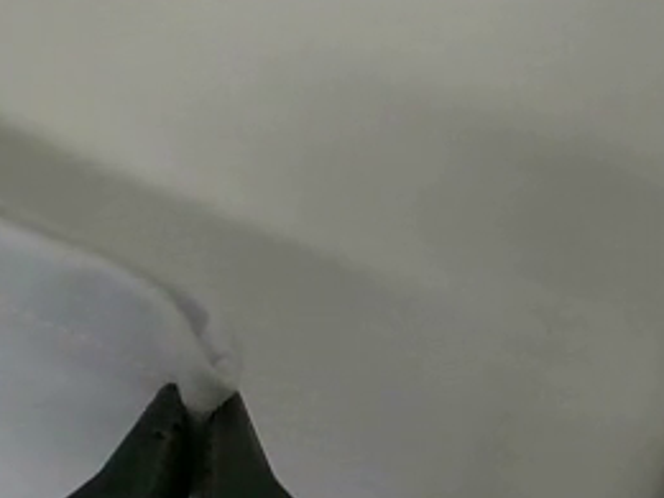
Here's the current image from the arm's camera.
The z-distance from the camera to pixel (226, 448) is 4.5 inches.
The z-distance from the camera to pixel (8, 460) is 10.1 inches.
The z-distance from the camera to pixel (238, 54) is 10.7 inches.
